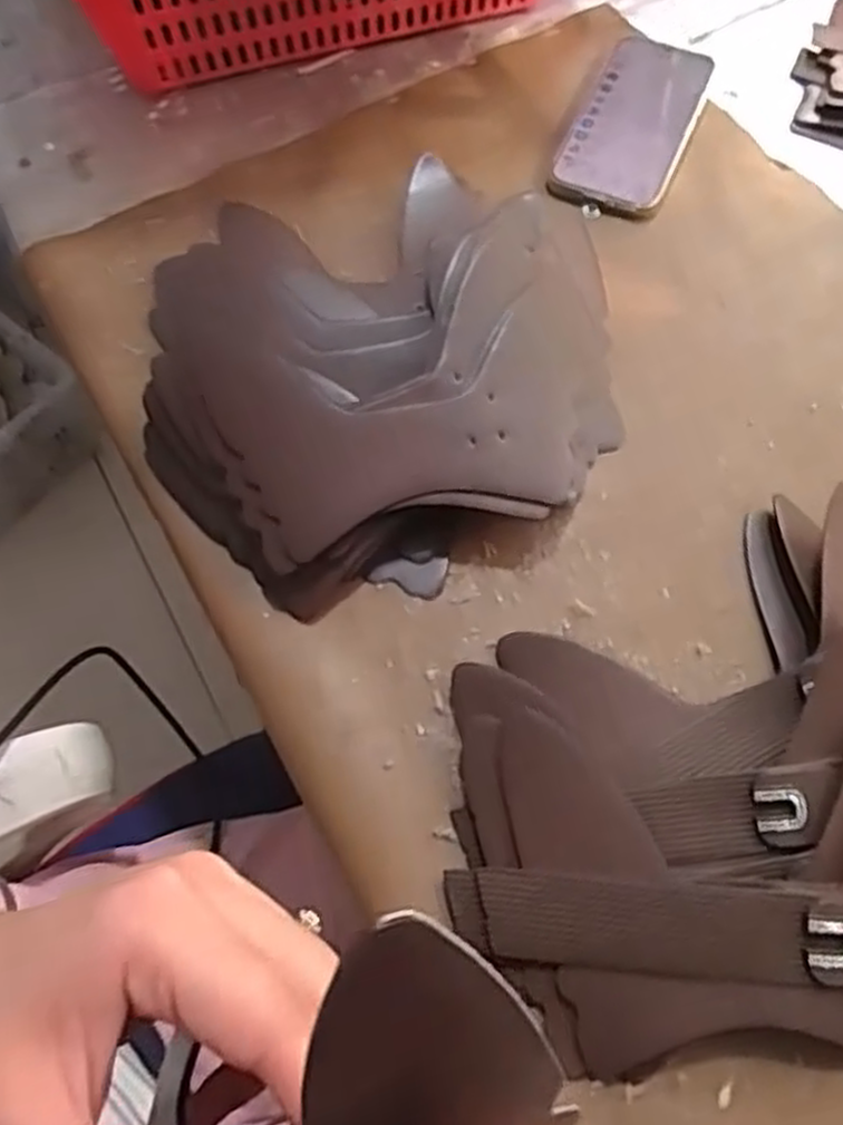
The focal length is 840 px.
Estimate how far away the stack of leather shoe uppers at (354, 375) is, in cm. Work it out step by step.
Edges: (144, 390), (613, 387)
True span across the view ≈ 25.4 cm
Span in pixels = √((613 - 144)² + (390 - 387)²) = 469 px
Depth = focal length · true span / span in pixels = 840 · 25.4 / 469 = 45.5 cm
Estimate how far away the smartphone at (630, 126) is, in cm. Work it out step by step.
Edges: (666, 44), (593, 208)
True span across the view ≈ 12.2 cm
Span in pixels = √((666 - 593)² + (208 - 44)²) = 180 px
Depth = focal length · true span / span in pixels = 840 · 12.2 / 180 = 56.9 cm
